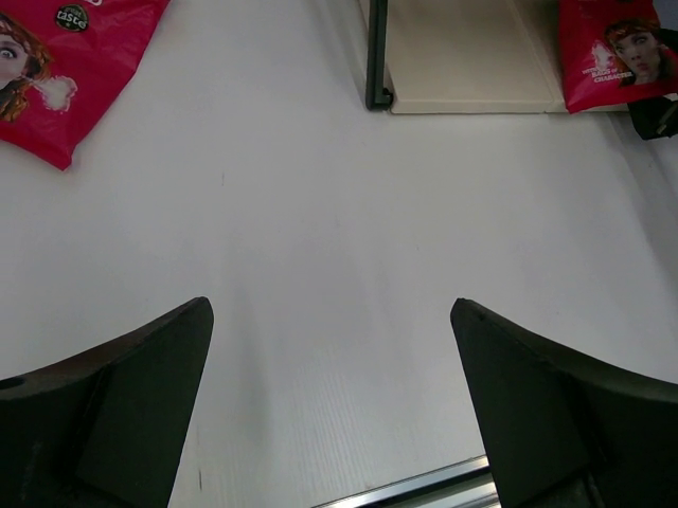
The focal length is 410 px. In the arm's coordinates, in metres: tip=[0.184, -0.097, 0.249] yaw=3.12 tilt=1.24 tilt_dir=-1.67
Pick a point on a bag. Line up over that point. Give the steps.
Bag: at (71, 53)
Spot straight below the gripper: (278, 372)
Error right in the picture ≈ -0.227 m
Error up in the picture ≈ 0.297 m
Picture right, in the arm's axes = (cos(yaw), sin(yaw)) = (cos(3.12), sin(3.12)) = (-1.000, 0.022)
Picture up, in the arm's axes = (-sin(yaw), cos(yaw)) = (-0.022, -1.000)
Move = error right · picture right + error up · picture up = -0.227 · (-1.000, 0.022) + 0.297 · (-0.022, -1.000) = (0.220, -0.302) m
Goal = tip + move = (0.184, -0.097) + (0.220, -0.302) = (0.404, -0.399) m
Distance to move = √(0.220² + (-0.302)²) = 0.374 m
Lined up before moving (within 0.02 m)? 0.374 ≥ 0.02, so no
